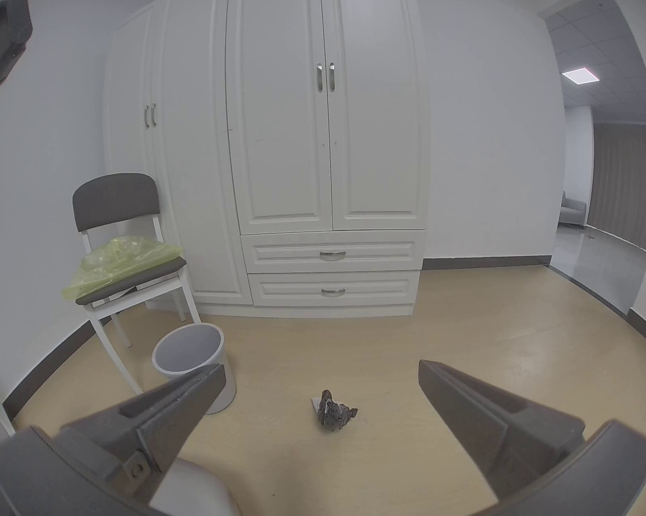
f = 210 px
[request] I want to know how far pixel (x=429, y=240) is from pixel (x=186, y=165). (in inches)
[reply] Looks like 61.1 in.
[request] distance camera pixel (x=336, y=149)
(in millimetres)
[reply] The depth is 742 mm.
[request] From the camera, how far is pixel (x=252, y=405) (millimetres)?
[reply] It's 580 mm away.
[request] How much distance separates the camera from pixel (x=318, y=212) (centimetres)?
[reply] About 83.3 cm from the camera.
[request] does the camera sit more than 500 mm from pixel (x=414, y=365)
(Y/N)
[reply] Y
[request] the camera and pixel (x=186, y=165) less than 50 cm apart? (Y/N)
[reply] N
